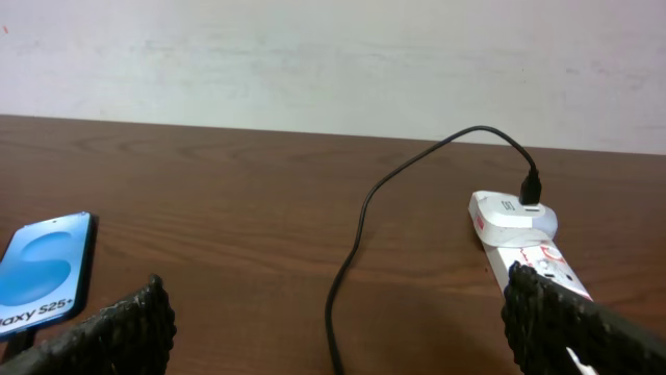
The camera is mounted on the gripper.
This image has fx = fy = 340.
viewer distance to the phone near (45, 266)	32.1 cm
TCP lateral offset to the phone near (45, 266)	left: 27.4 cm
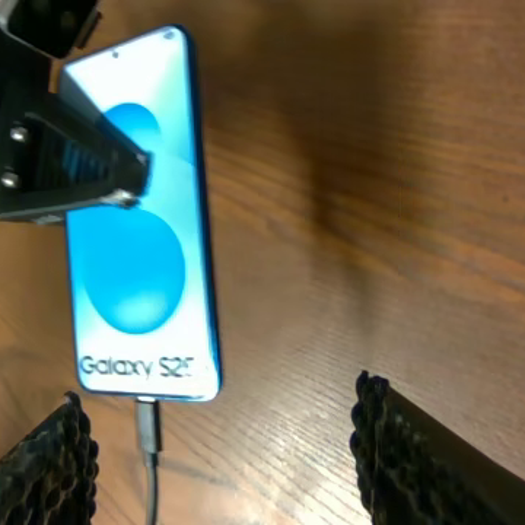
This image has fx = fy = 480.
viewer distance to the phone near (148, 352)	20.4 cm
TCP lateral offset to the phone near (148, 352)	left: 2.6 cm
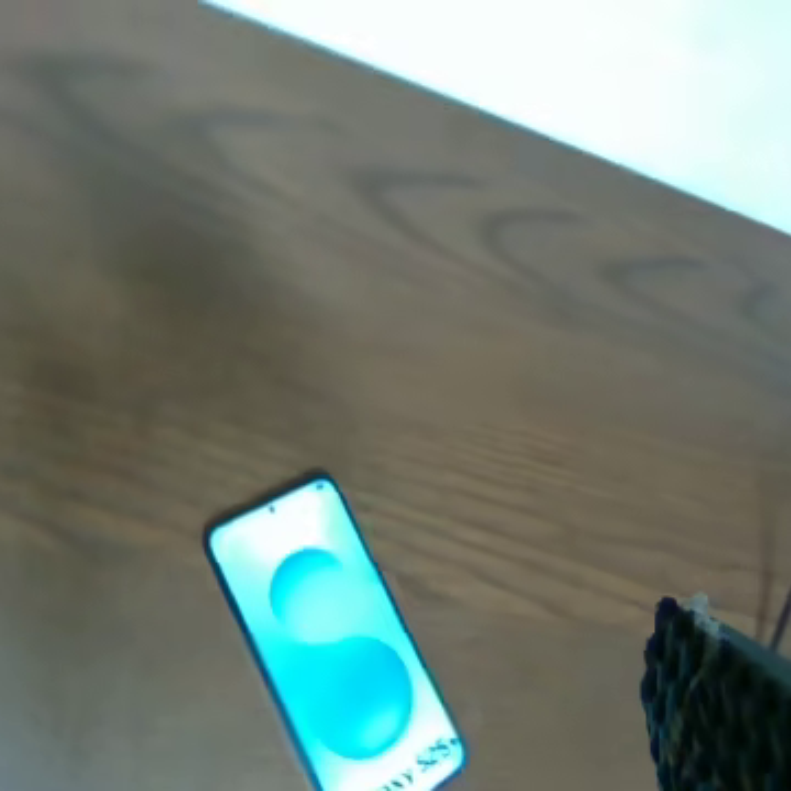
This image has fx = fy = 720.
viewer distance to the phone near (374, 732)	33.3 cm
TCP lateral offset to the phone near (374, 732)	right: 3.1 cm
